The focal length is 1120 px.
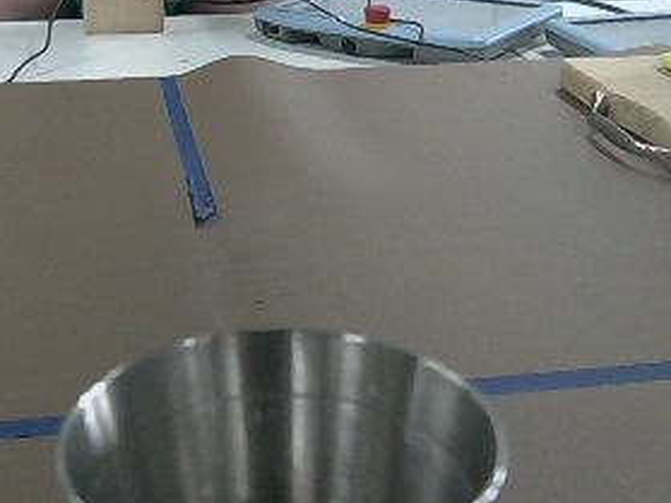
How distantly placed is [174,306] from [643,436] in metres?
0.169

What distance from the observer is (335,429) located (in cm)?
14.1

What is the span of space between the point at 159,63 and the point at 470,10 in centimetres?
35.7

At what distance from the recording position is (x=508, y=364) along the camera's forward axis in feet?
1.237

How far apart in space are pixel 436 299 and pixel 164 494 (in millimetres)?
290

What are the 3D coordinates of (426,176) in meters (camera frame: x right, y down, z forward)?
(0.044, -0.036, 0.543)

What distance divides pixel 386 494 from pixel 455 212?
0.368 meters

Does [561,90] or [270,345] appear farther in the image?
[561,90]

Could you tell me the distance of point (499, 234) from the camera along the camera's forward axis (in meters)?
0.478

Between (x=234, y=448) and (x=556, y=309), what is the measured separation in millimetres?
288

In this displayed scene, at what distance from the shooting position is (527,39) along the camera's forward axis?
3.990 feet

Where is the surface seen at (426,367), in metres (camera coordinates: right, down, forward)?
(0.011, 0.014, 0.134)

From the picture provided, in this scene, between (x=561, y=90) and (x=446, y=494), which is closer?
(x=446, y=494)

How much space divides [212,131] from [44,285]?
20.1cm

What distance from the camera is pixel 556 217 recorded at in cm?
49.6

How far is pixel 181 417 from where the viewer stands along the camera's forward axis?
0.454ft

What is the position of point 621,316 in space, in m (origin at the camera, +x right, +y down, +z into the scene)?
(0.102, 0.023, 0.410)

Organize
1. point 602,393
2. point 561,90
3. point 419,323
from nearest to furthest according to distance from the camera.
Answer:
point 602,393, point 419,323, point 561,90

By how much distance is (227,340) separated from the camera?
5.49 inches

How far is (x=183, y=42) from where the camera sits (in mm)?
1250

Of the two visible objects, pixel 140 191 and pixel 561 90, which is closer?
pixel 140 191

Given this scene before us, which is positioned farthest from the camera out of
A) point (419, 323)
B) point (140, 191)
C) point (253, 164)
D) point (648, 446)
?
point (253, 164)

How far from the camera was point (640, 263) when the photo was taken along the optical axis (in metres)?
0.455
